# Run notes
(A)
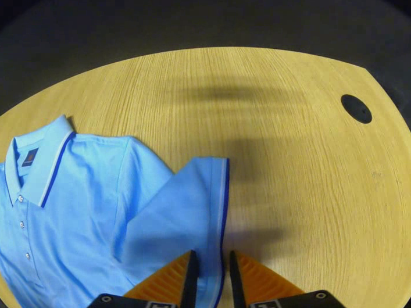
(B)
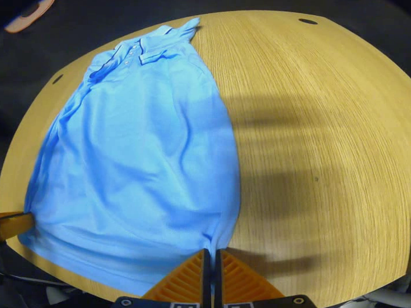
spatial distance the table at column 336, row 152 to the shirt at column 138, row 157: 20 centimetres
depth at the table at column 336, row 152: 15 centimetres
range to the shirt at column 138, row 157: 18 centimetres
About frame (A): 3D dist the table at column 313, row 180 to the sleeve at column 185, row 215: 11 centimetres
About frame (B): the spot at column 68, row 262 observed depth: 14 centimetres
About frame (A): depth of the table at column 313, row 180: 14 centimetres
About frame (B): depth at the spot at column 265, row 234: 13 centimetres
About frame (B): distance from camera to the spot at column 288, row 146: 16 centimetres
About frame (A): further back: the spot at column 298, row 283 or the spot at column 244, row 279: the spot at column 298, row 283
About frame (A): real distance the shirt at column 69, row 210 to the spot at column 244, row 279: 17 centimetres
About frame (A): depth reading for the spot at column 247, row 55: 22 centimetres
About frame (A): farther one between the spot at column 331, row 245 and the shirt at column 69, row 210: the shirt at column 69, row 210
